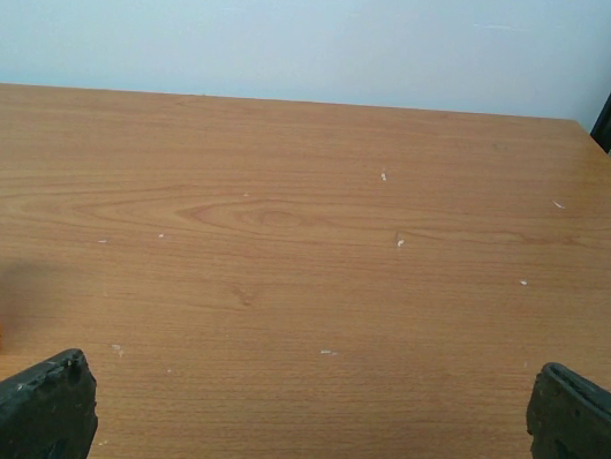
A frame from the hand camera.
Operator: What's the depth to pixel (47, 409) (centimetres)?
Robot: 7.5 cm
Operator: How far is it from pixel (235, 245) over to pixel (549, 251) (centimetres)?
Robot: 20.5 cm
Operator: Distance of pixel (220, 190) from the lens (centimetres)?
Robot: 32.5 cm
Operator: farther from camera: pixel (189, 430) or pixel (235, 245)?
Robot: pixel (235, 245)
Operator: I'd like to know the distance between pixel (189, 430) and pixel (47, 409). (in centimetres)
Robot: 13.0 cm
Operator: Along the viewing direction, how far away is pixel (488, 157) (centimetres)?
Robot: 38.6 cm
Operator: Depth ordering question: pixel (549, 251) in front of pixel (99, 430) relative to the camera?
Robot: no
